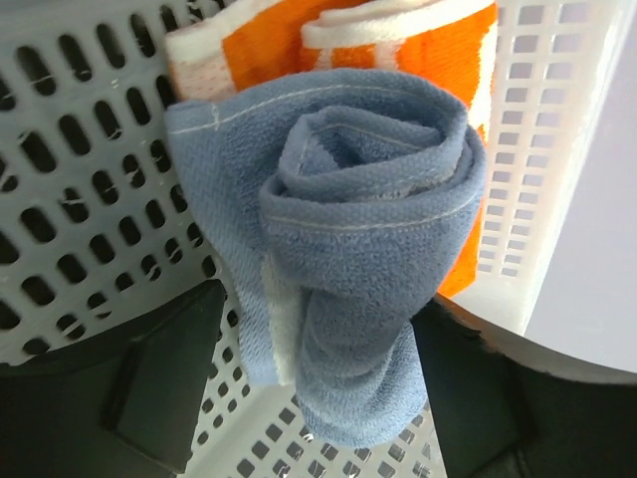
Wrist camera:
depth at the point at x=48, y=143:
95 mm.
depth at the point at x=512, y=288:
239 mm.
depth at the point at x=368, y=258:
98 mm.
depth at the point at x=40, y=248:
101 mm.
